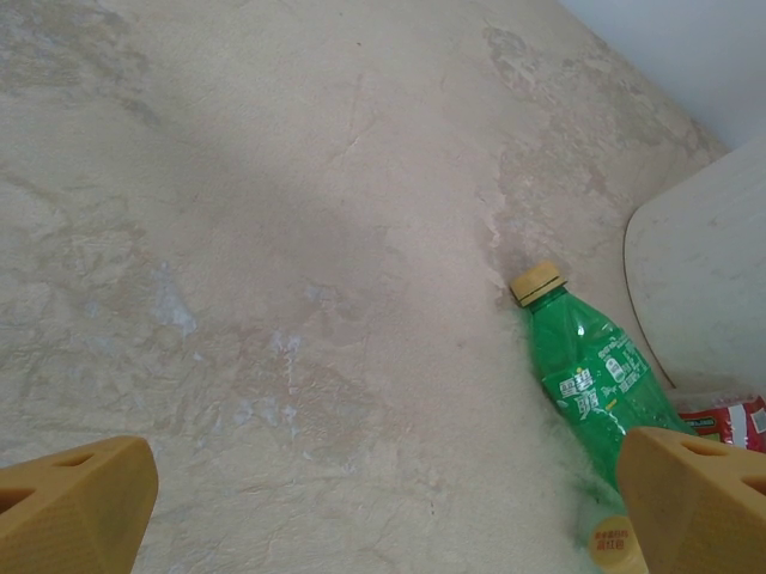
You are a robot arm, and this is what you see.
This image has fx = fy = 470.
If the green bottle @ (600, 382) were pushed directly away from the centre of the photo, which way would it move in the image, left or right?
right
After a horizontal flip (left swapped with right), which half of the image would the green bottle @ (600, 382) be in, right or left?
left
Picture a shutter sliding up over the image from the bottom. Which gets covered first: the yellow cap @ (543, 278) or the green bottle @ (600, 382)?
the green bottle
